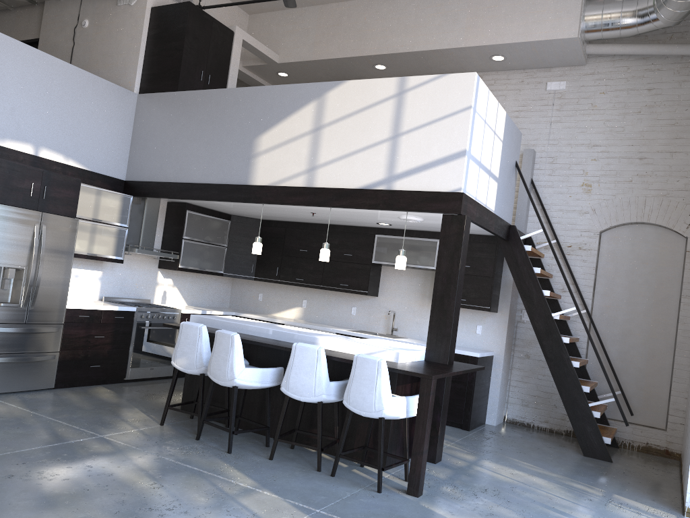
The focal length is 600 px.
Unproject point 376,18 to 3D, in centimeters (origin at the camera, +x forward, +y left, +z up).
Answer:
(814, -43, 340)

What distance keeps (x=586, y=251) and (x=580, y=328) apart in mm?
937

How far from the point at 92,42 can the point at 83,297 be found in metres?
3.48

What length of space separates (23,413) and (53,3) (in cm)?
617

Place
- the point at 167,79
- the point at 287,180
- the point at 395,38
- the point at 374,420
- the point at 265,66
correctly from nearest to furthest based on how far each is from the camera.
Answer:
the point at 374,420
the point at 287,180
the point at 167,79
the point at 395,38
the point at 265,66

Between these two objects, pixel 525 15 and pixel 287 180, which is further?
pixel 525 15

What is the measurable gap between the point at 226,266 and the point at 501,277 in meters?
3.91

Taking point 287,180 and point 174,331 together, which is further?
point 174,331

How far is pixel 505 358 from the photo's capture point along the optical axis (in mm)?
7402

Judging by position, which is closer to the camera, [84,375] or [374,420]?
[374,420]

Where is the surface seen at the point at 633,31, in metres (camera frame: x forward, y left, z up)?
(6.85, -3.30, 2.71)

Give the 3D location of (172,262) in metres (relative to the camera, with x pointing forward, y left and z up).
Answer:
(7.94, 2.29, 0.08)

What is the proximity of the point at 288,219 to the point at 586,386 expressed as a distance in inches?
173

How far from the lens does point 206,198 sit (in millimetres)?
6738

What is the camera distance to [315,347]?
463cm

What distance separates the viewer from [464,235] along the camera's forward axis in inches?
209

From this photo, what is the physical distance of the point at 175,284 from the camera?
27.5 feet

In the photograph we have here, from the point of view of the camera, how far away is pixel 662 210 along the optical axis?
6.99 m

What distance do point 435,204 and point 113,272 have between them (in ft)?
14.0

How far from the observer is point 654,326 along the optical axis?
275 inches

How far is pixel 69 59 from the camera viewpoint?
322 inches

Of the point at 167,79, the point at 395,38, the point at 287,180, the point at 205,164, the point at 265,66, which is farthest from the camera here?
the point at 265,66

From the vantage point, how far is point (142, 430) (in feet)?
16.6
